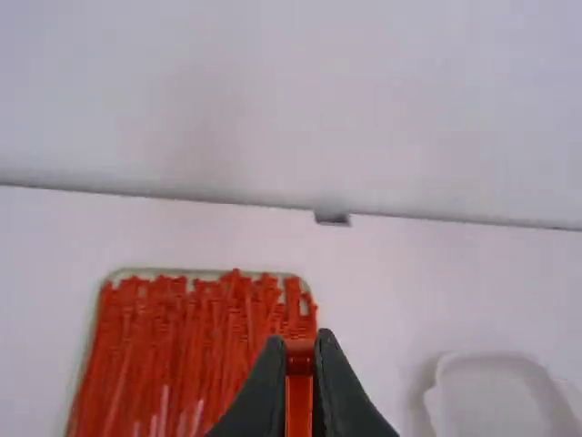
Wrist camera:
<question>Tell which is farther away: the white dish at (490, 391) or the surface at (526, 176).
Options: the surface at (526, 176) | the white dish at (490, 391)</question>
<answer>the surface at (526, 176)</answer>
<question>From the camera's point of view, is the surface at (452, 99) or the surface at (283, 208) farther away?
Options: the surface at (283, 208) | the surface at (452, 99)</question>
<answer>the surface at (283, 208)</answer>
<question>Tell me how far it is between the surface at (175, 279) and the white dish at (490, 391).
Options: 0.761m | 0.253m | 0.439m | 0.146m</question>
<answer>0.439m</answer>
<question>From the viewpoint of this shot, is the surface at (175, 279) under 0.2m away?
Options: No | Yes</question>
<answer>No</answer>
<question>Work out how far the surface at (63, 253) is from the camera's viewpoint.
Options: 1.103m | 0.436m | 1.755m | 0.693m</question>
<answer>0.436m</answer>
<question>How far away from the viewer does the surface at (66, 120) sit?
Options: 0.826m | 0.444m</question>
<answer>0.444m</answer>
